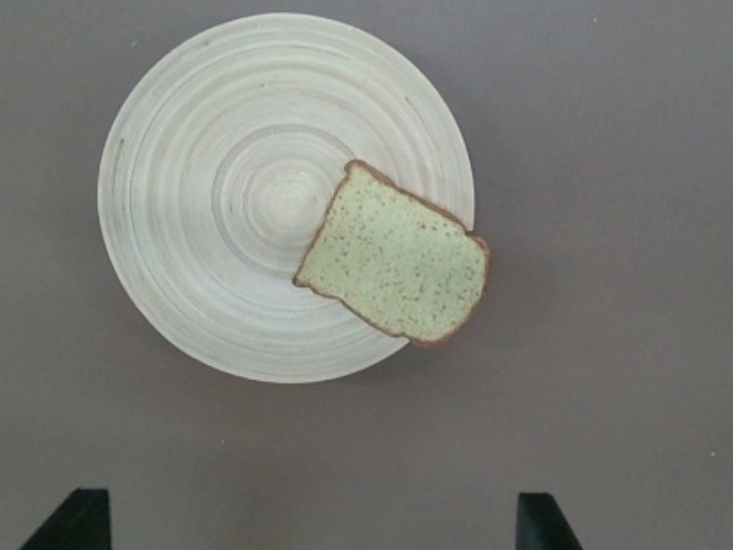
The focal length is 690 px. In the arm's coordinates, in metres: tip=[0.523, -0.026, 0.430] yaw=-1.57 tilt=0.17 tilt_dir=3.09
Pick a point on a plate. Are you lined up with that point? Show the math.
Plate: at (231, 212)
Where the gripper would land: (351, 194)
Error right in the image ≈ -0.101 m
Error up in the image ≈ -0.016 m
Image right, in the arm's axes = (cos(yaw), sin(yaw)) = (cos(-1.57), sin(-1.57)) = (0.001, -1.000)
Image up, in the arm's axes = (-sin(yaw), cos(yaw)) = (1.000, 0.001)
Move = error right × image right + error up × image up = -0.101 × (0.001, -1.000) + (-0.016) × (1.000, 0.001) = (-0.016, 0.101) m
Target = tip + move = (0.523, -0.026) + (-0.016, 0.101) = (0.507, 0.075) m
Length of the move = √((-0.016)² + 0.101²) = 0.102 m
Lined up (within 0.02 m)? 0.102 ≥ 0.02, so no
